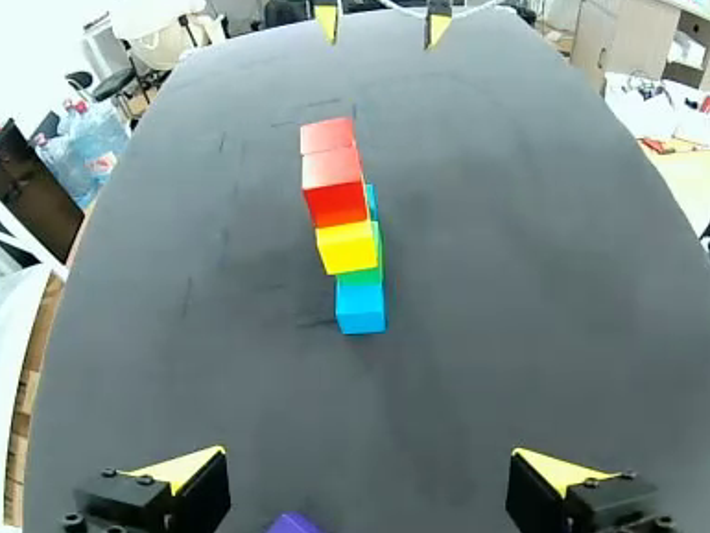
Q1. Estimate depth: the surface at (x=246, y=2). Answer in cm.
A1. ~237.3 cm

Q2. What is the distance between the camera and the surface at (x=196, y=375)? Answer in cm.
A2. ~27.2 cm

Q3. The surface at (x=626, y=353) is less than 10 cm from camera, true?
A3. no

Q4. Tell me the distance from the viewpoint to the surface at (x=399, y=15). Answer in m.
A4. ~0.639 m

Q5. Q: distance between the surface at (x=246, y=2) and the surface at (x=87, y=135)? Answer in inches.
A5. ~64.3 in

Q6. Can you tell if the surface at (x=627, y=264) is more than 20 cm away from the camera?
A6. yes

